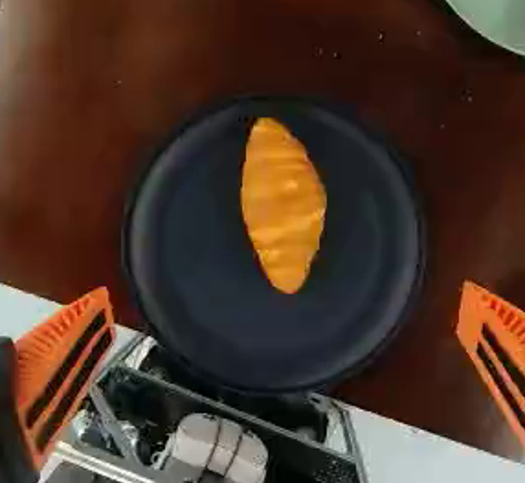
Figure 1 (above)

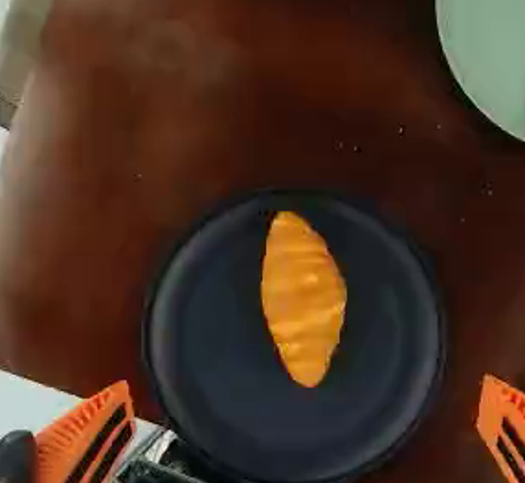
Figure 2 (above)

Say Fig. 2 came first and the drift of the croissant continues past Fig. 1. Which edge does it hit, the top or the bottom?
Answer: the top
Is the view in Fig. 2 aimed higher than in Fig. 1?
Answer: yes
